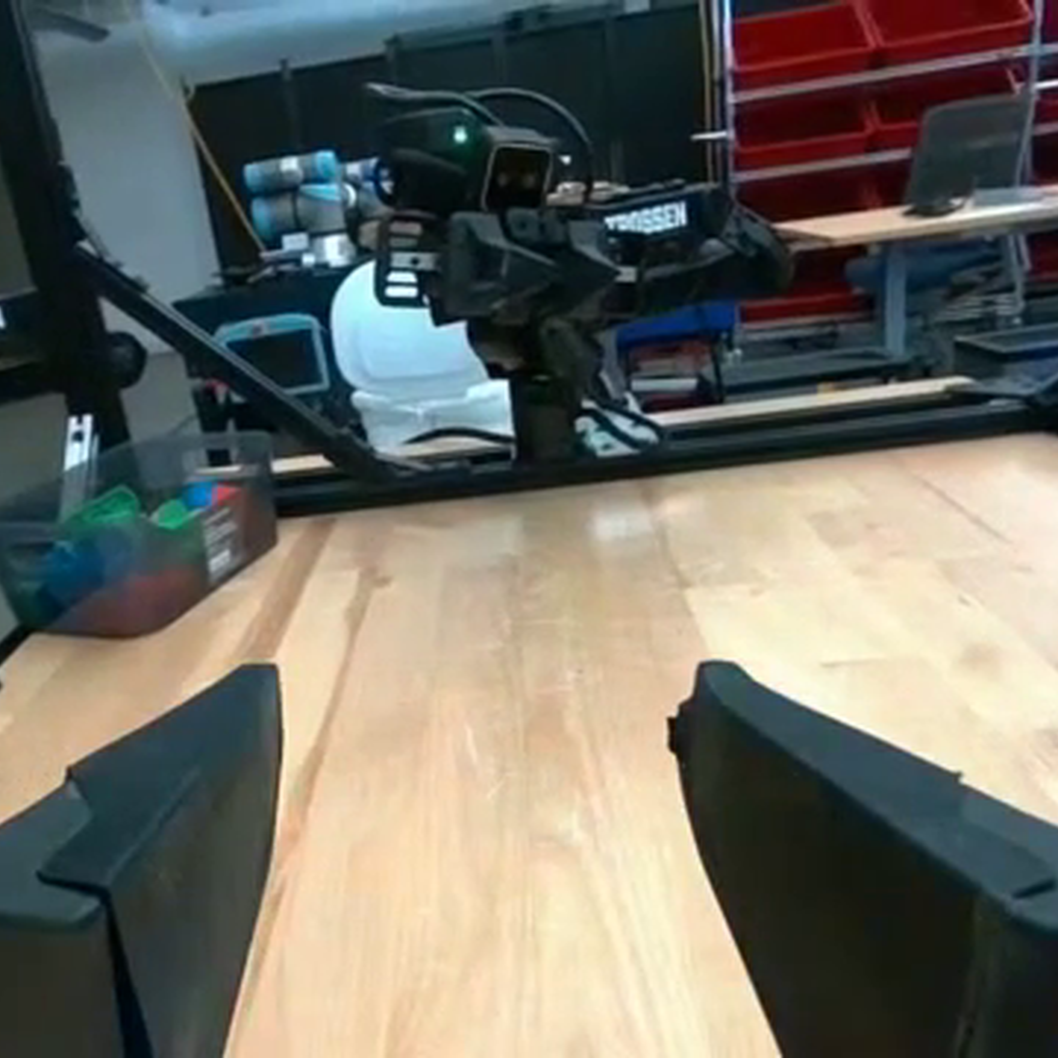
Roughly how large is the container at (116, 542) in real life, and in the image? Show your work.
Real size ~ 20.0 cm
Opposite edges: (9, 599), (269, 475)
Size in the image = sqrt((269 - 9)**2 + (599 - 475)**2) = 288 px
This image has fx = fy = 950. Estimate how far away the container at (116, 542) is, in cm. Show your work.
Distance = focal length * real size / size in the image = 950 * 20.0 / 288 = 66.0 cm
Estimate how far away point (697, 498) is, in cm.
69.4
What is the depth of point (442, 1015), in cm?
29.3
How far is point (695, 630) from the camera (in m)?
0.505
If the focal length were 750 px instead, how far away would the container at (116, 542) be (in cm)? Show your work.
Distance = focal length * real size / size in the image = 750 * 20.0 / 288 = 52.1 cm
